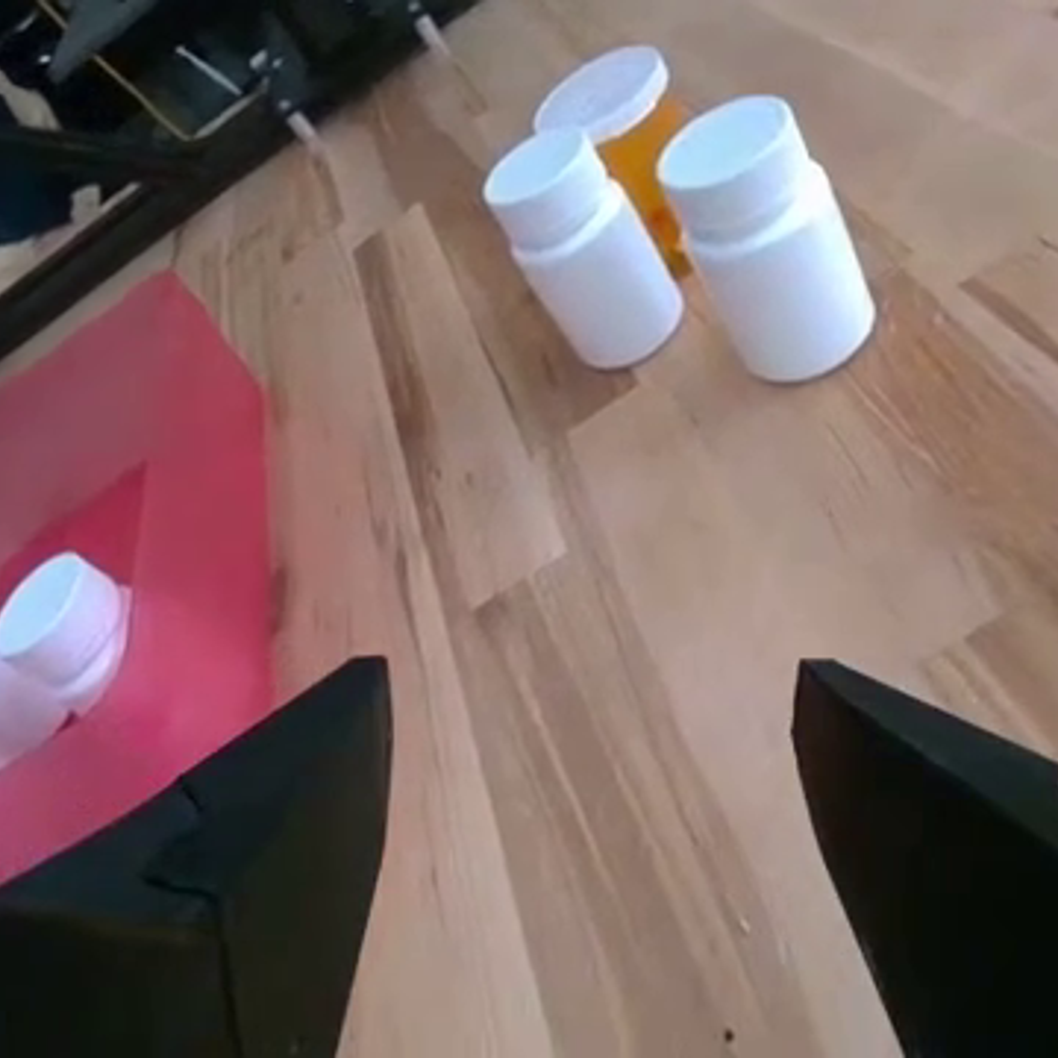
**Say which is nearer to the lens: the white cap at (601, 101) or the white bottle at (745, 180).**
Closer: the white bottle

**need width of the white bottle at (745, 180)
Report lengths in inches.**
1.5in wide.

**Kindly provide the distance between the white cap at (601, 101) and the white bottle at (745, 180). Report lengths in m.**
It comes to 0.093m.

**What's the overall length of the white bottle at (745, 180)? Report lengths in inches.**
My estimate is 3.0in.

